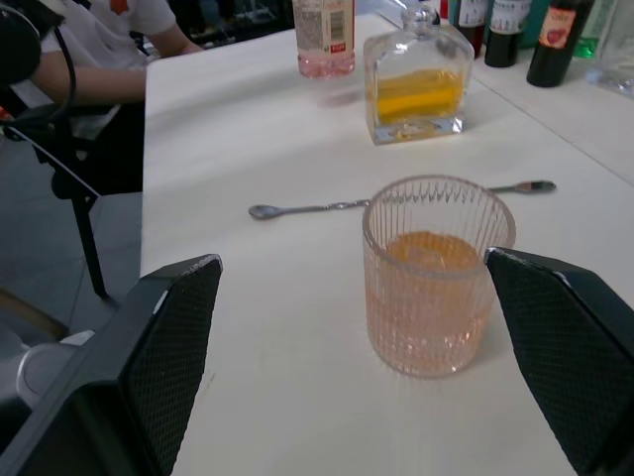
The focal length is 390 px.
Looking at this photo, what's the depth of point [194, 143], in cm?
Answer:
I'd say 42.5 cm.
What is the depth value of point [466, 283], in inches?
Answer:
That's 6.5 in.
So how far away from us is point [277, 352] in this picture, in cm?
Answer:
Approximately 24.1 cm.
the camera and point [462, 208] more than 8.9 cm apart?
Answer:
Yes
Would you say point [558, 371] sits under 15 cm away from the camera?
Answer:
Yes
